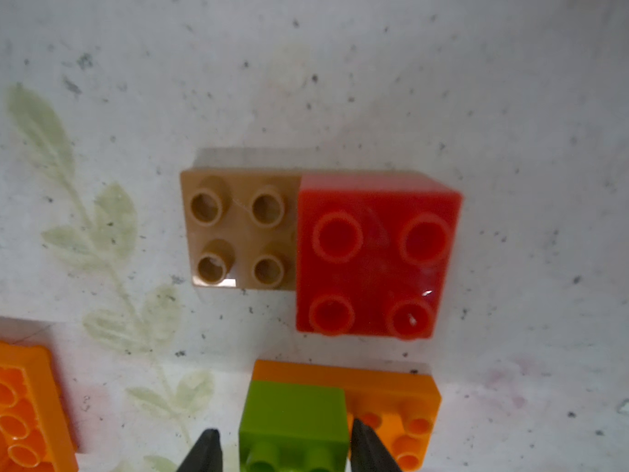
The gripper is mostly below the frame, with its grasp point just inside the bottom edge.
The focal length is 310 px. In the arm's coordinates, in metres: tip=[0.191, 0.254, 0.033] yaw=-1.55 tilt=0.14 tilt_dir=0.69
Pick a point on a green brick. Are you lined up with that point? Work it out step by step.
Green brick: at (295, 427)
Going straight down, the gripper lands at: (285, 445)
Offset right in the picture ≈ 0.003 m
Offset up in the picture ≈ 0.009 m
Picture right, in the arm's axes = (cos(yaw), sin(yaw)) = (cos(-1.55), sin(-1.55)) = (0.021, -1.000)
Picture up, in the arm's axes = (-sin(yaw), cos(yaw)) = (1.000, 0.021)
Move = offset right × picture right + offset up × picture up = 0.003 × (0.021, -1.000) + 0.009 × (1.000, 0.021) = (0.009, -0.003) m
Goal = tip + move = (0.191, 0.254) + (0.009, -0.003) = (0.200, 0.251) m
Length of the move = √(0.009² + (-0.003)²) = 0.009 m
Lined up (within 0.02 m)? 0.009 < 0.02, so yes
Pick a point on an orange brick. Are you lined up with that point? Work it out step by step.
Orange brick: at (2, 375)
Going straight down, the gripper lands at: (285, 445)
Offset right in the picture ≈ -0.104 m
Offset up in the picture ≈ 0.008 m
Picture right, in the arm's axes = (cos(yaw), sin(yaw)) = (cos(-1.55), sin(-1.55)) = (0.021, -1.000)
Picture up, in the arm's axes = (-sin(yaw), cos(yaw)) = (1.000, 0.021)
Move = offset right × picture right + offset up × picture up = -0.104 × (0.021, -1.000) + 0.008 × (1.000, 0.021) = (0.006, 0.104) m
Goal = tip + move = (0.191, 0.254) + (0.006, 0.104) = (0.197, 0.358) m
Length of the move = √(0.006² + 0.104²) = 0.104 m
Lined up (within 0.02 m)? 0.104 ≥ 0.02, so no
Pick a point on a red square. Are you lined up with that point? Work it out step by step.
Red square: at (375, 222)
Going straight down, the gripper lands at: (285, 445)
Offset right in the picture ≈ 0.018 m
Offset up in the picture ≈ 0.068 m
Picture right, in the arm's axes = (cos(yaw), sin(yaw)) = (cos(-1.55), sin(-1.55)) = (0.021, -1.000)
Picture up, in the arm's axes = (-sin(yaw), cos(yaw)) = (1.000, 0.021)
Move = offset right × picture right + offset up × picture up = 0.018 × (0.021, -1.000) + 0.068 × (1.000, 0.021) = (0.068, -0.017) m
Goal = tip + move = (0.191, 0.254) + (0.068, -0.017) = (0.259, 0.237) m
Length of the move = √(0.068² + (-0.017)²) = 0.070 m
Lined up (within 0.02 m)? 0.070 ≥ 0.02, so no
